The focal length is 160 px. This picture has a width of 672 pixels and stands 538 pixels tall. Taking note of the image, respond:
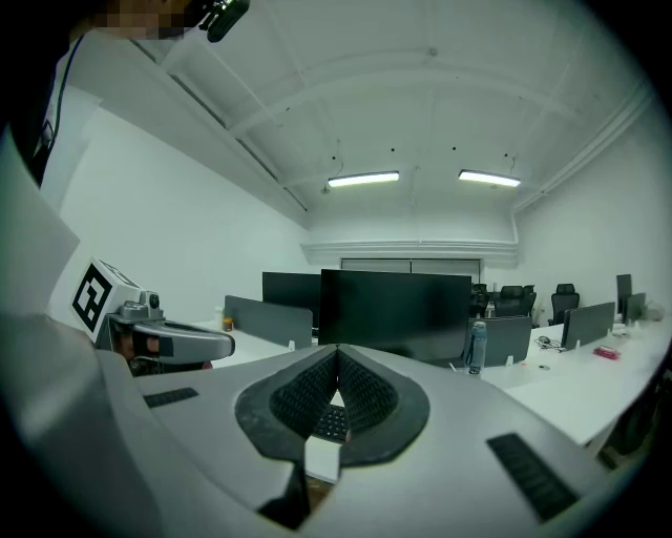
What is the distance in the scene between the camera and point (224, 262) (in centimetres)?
191.8

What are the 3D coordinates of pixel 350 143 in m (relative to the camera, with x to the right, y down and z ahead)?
(0.201, -2.115, 2.321)

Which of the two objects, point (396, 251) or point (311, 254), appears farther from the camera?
point (311, 254)

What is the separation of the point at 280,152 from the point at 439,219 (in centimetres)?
361.3

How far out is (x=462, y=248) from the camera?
2.902m

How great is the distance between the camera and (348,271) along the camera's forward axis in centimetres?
58.1

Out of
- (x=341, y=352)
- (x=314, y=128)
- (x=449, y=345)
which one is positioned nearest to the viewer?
(x=341, y=352)

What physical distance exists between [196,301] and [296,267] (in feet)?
7.675

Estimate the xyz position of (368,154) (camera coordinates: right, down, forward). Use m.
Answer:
(0.543, -2.053, 2.543)

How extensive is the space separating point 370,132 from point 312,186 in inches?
74.09

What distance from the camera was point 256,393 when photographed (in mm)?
45

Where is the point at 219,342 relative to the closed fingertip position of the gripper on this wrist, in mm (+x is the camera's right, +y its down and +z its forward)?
(-110, 22, 20)

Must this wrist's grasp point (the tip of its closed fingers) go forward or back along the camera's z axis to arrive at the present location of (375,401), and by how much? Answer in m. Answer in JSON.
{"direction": "back", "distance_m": 0.047}

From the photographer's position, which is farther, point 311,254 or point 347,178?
point 311,254

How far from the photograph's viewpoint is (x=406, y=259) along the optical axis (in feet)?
12.137

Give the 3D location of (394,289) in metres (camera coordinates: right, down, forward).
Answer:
(0.206, 0.085, 0.564)

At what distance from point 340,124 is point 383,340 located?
2.839 m

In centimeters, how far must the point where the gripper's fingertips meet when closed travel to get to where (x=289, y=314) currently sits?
87.8

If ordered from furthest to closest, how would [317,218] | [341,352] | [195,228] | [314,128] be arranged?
1. [317,218]
2. [314,128]
3. [195,228]
4. [341,352]

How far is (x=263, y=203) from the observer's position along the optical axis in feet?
8.828

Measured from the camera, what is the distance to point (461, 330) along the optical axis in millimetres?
534

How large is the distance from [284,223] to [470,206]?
4296mm

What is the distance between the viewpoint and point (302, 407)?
63 millimetres

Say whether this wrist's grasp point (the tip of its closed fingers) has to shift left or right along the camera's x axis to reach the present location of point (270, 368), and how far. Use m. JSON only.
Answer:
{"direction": "left", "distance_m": 0.025}

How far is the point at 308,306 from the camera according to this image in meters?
1.069

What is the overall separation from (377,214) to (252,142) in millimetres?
3036

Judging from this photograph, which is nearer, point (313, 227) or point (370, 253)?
point (370, 253)
